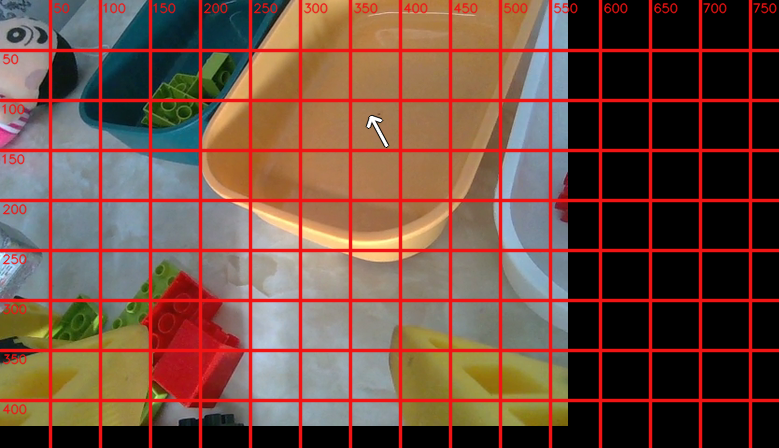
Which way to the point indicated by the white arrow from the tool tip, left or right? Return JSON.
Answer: {"answer": "right"}
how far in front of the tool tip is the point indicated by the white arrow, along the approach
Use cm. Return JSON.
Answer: {"answer_cm": 21.1}
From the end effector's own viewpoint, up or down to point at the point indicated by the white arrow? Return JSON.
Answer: {"answer": "up"}
